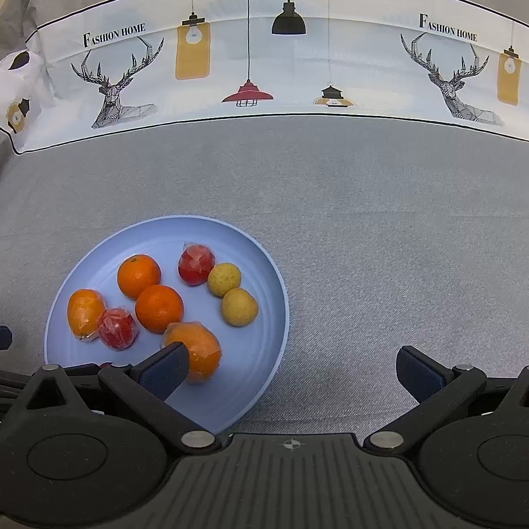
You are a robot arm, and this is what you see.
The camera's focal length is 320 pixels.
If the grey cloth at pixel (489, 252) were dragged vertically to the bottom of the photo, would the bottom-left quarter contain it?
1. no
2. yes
1
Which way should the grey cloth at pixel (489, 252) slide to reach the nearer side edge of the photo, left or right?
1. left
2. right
2
